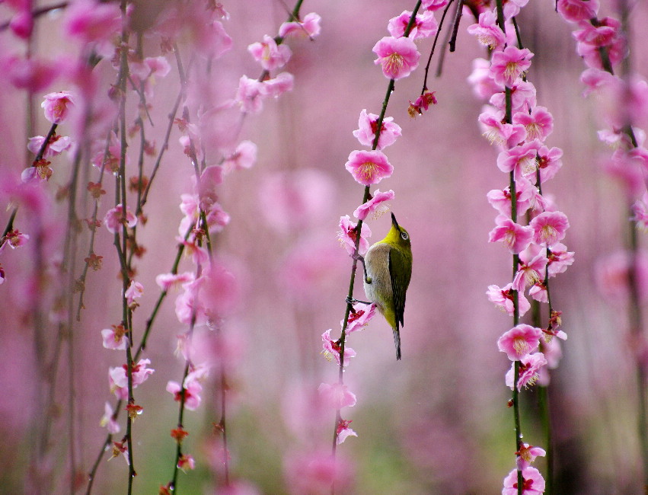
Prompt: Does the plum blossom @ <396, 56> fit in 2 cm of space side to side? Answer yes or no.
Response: no

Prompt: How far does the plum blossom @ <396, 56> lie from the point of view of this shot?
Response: 69.0 cm

